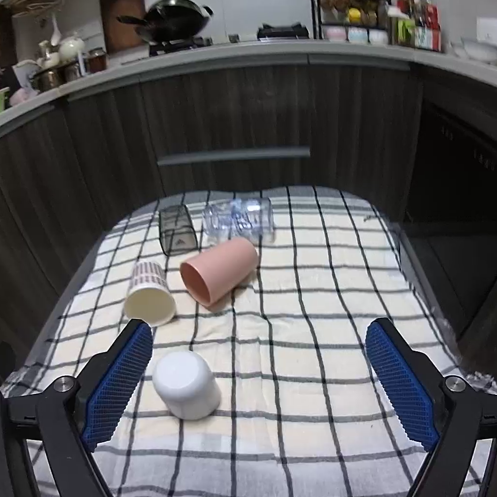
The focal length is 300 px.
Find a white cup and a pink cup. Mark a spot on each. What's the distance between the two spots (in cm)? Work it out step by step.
White cup: pixel (183, 386), depth: about 26.5 cm
Pink cup: pixel (220, 272), depth: about 41.4 cm
Gap in the image plane: about 10.2 cm
Depth gap = 41.4 - 26.5 = 14.9 cm
Straight-line distance = sqrt(gap in the image plane^2 + depth gap^2) = sqrt(10.2^2 + 14.9^2) = 18.1 cm
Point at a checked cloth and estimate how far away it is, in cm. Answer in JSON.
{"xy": [303, 345], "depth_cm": 37.1}
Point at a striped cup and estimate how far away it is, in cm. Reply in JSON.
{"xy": [150, 292], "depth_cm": 38.2}
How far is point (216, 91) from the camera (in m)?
0.93
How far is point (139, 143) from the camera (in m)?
1.06
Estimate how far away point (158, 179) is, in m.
1.16
